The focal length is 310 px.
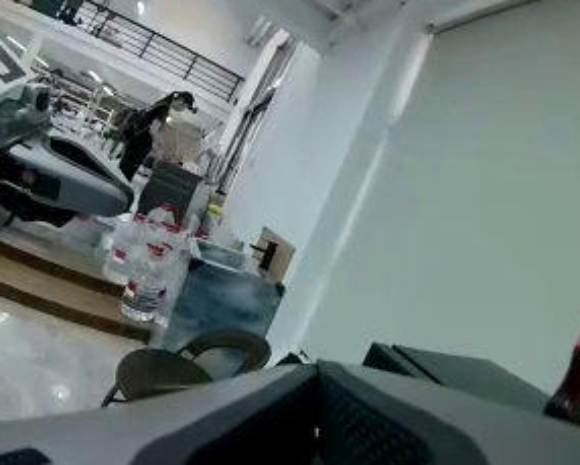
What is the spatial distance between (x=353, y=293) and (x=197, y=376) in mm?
804

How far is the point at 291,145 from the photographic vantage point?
2364mm

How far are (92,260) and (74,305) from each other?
0.534 meters

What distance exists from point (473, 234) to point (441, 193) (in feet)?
0.844

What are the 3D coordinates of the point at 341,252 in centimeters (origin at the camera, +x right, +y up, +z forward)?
(28.2, -11.3, 165.4)

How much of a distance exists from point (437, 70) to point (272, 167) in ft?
4.978

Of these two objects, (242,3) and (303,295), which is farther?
(242,3)

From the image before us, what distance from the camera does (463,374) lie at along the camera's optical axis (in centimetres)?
43.5

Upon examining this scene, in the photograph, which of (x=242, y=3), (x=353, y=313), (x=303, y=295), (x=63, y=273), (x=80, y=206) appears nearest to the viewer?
(x=80, y=206)

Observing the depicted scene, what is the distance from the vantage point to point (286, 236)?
1.841 meters

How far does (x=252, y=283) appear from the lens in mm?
1533

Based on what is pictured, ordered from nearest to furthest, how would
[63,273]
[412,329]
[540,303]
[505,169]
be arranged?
[540,303]
[505,169]
[412,329]
[63,273]

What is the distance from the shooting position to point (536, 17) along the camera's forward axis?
900 millimetres

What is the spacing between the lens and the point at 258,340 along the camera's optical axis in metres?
1.250

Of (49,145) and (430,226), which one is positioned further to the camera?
(430,226)

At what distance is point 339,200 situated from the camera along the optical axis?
1.599 meters

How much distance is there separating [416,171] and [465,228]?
426 millimetres

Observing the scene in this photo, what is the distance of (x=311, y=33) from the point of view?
2.321 m

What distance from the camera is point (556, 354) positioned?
625 mm

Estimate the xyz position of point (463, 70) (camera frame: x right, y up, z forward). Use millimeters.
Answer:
(841, 794, 1240)

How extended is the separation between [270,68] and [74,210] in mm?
6447

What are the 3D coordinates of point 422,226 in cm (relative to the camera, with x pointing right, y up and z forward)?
(55.6, 2.2, 121.0)

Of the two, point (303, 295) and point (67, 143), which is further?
point (303, 295)
